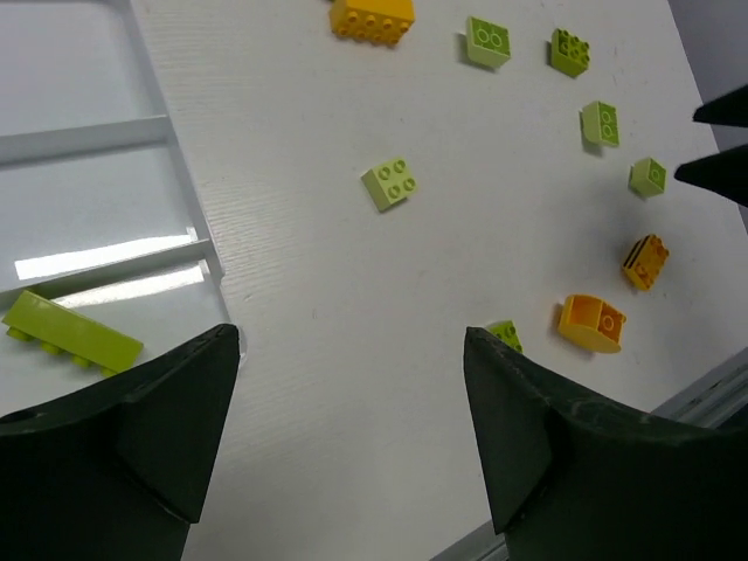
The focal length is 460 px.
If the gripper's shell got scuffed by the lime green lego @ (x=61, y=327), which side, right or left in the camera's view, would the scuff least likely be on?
right

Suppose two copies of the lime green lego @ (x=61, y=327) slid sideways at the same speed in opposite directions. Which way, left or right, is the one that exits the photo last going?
right

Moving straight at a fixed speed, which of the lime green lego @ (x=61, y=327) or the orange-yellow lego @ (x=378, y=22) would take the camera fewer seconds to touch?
the lime green lego

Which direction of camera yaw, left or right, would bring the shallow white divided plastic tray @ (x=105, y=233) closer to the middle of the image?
left

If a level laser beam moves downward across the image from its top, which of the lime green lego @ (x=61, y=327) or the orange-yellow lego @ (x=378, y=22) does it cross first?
the orange-yellow lego

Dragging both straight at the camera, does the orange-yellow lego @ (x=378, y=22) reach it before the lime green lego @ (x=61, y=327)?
no

